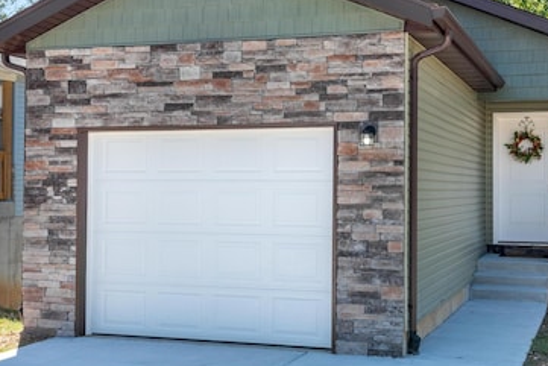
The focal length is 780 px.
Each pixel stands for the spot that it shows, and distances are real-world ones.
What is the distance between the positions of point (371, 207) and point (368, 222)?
14cm

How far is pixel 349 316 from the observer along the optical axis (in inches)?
288

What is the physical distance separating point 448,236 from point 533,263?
2.34 metres

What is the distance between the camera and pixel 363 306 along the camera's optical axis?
7256mm

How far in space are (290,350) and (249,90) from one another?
2558 mm

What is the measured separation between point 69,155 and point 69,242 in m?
0.91

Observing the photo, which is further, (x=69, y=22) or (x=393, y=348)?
(x=69, y=22)

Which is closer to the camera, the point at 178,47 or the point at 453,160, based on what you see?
the point at 178,47

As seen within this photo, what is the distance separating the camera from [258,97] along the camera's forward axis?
768 cm

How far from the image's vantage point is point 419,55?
24.3 ft

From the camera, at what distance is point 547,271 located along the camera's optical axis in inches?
423

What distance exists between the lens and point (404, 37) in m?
7.13

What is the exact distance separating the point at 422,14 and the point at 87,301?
4.59 metres

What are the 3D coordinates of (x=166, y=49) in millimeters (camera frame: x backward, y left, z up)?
(-8027, 1089, 1358)

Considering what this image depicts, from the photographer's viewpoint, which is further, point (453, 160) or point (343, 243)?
point (453, 160)

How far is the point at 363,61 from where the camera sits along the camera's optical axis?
7265 mm

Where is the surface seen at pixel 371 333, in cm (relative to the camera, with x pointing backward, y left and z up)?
(-725, -91, -140)

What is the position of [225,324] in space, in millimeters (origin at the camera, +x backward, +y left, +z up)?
(-7969, 485, -1426)

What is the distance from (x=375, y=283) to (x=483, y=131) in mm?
5691

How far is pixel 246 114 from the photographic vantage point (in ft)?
25.3

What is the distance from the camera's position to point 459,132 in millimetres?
10154
